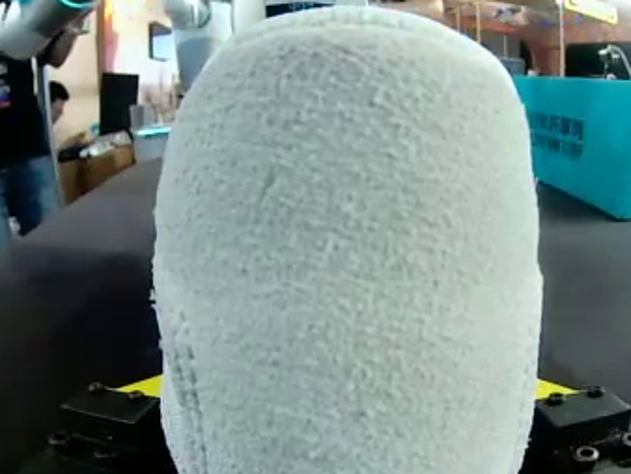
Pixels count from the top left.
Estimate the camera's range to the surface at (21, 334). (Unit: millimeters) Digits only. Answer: 192
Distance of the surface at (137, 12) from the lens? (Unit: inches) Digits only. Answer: 156.0
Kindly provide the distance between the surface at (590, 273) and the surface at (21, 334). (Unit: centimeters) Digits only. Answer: 38.1
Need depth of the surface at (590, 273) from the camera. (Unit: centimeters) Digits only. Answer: 22.5
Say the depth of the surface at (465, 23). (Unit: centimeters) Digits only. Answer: 541.7
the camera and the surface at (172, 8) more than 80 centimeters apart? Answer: yep
